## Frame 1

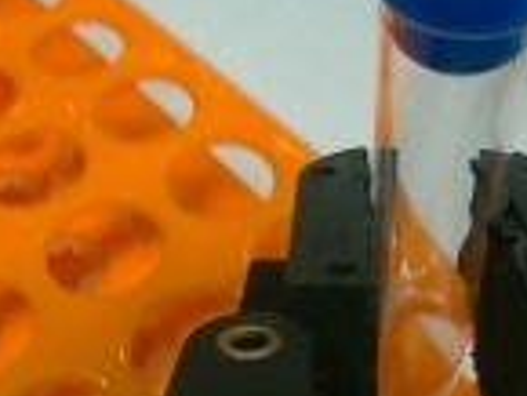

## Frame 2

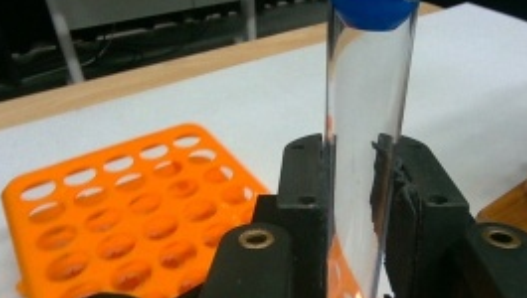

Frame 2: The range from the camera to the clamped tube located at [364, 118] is seven centimetres.
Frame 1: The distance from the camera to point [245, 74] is twenty-three centimetres.
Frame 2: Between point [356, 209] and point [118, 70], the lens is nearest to point [356, 209].
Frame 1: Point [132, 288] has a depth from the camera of twelve centimetres.
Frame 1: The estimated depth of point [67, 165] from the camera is fourteen centimetres.
